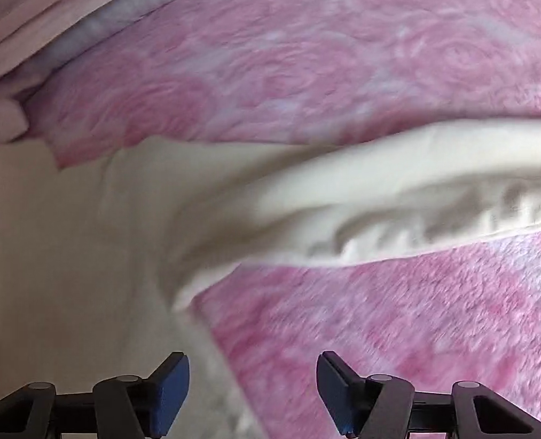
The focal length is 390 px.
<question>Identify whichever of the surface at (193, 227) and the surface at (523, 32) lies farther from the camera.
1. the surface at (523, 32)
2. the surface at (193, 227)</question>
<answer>1</answer>
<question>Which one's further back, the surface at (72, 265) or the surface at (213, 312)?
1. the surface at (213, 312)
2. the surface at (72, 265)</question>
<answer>2</answer>
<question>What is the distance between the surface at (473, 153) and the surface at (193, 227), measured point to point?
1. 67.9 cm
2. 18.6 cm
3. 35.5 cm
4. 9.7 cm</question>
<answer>2</answer>
